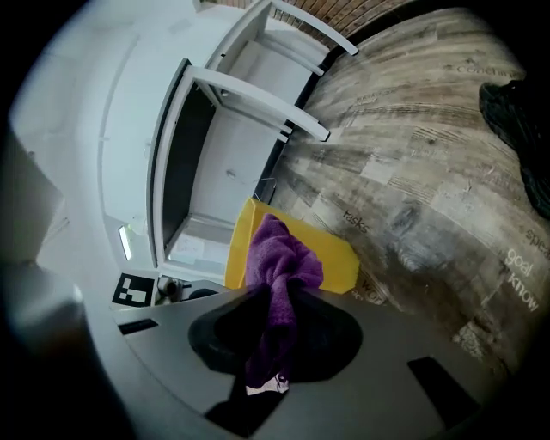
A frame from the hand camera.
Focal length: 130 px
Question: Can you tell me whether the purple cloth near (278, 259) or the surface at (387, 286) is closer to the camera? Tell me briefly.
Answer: Pretty sure it's the purple cloth near (278, 259).

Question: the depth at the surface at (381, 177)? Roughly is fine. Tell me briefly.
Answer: Estimated at 29 centimeters.

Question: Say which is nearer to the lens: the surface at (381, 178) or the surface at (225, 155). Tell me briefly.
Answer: The surface at (381, 178).

